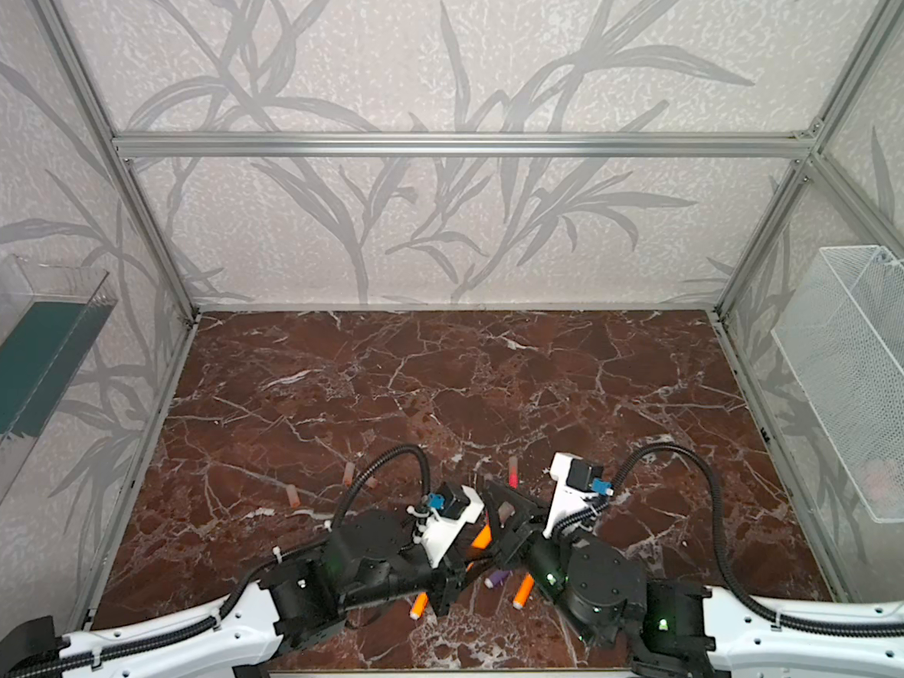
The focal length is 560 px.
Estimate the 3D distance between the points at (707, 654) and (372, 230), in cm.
89.2
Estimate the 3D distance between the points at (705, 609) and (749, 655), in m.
0.05
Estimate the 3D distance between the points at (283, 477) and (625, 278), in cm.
82.1
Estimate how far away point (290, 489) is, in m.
0.96
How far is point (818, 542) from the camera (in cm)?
94.6
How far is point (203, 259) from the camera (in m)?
1.18
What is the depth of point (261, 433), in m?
1.04
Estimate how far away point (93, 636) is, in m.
0.46
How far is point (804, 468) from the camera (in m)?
1.03
